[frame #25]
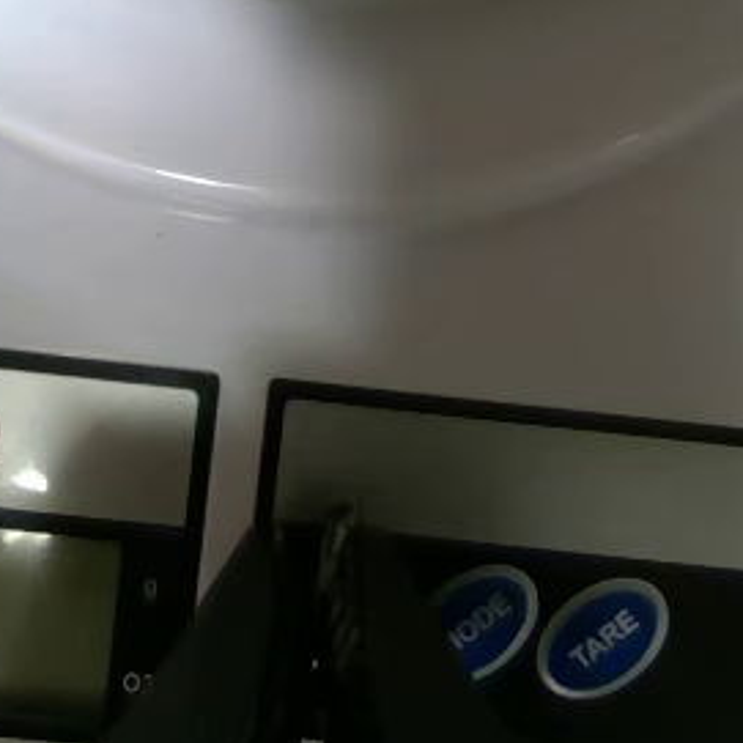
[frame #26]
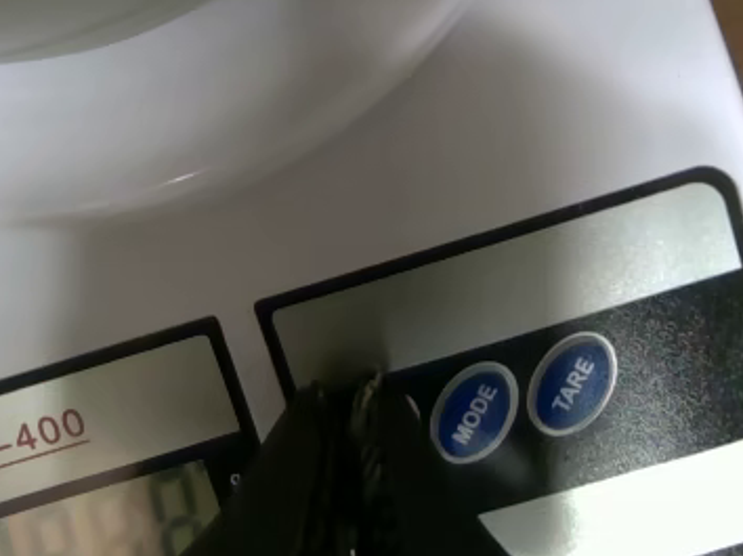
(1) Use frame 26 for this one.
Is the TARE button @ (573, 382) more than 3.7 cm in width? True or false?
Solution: False
